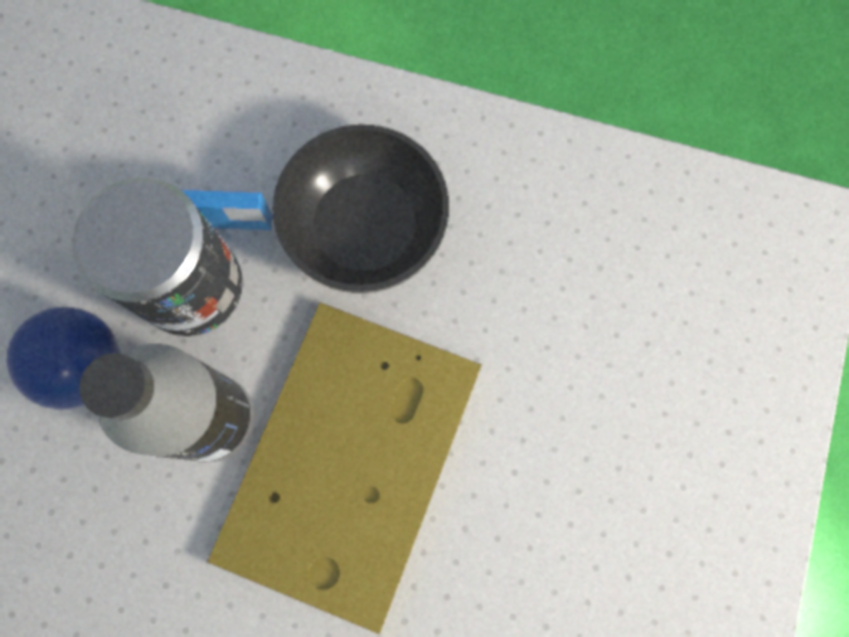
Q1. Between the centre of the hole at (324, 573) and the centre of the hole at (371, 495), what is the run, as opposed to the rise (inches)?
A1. About 2 inches

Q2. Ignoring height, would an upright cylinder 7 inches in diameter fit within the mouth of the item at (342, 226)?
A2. No

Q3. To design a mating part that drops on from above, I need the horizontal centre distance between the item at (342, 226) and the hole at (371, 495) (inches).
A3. About 7 inches

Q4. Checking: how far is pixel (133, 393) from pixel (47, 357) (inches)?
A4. About 6 inches

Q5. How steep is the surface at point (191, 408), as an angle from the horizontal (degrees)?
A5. About 64°

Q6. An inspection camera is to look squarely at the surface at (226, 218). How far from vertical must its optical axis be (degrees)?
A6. About 90°

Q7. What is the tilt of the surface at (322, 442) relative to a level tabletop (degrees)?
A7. About 0°

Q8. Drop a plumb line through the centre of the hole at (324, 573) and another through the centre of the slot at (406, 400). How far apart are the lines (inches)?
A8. About 5 inches

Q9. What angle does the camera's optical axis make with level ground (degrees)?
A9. About 78°

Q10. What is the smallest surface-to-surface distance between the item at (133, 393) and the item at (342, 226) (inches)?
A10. About 3 inches

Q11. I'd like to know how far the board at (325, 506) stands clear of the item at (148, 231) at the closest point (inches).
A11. About 2 inches

